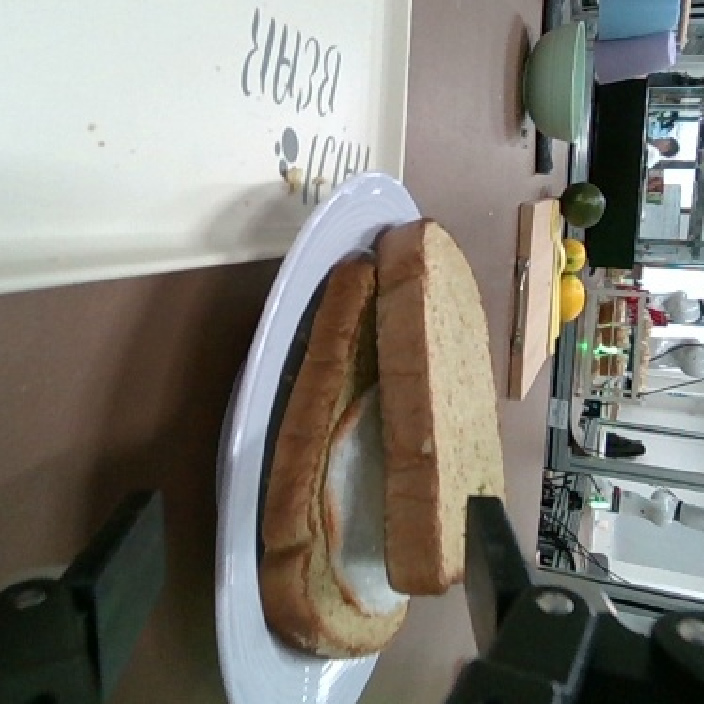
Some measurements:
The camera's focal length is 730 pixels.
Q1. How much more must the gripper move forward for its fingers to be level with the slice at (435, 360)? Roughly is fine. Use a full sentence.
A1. Counting only the direction the gripper points, the slice at (435, 360) is ahead of the jaw tips by 11 cm.

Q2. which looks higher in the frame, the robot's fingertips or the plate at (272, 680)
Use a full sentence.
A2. In the frame, the robot's fingertips appear higher than the plate at (272, 680).

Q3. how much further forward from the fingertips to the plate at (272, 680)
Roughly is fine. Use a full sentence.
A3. Depth-wise, along the approach, the plate at (272, 680) lies in front of the fingers by 6 cm.

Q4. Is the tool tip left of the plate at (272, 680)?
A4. No

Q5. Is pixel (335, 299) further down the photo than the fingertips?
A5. No.

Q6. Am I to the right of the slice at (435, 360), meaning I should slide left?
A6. No

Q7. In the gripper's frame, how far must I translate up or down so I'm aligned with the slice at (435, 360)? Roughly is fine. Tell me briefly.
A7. The gripper should go 2 cm up.

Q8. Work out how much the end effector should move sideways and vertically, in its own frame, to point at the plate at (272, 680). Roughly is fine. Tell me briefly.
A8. It's 2 cm to the left and 7 cm down.

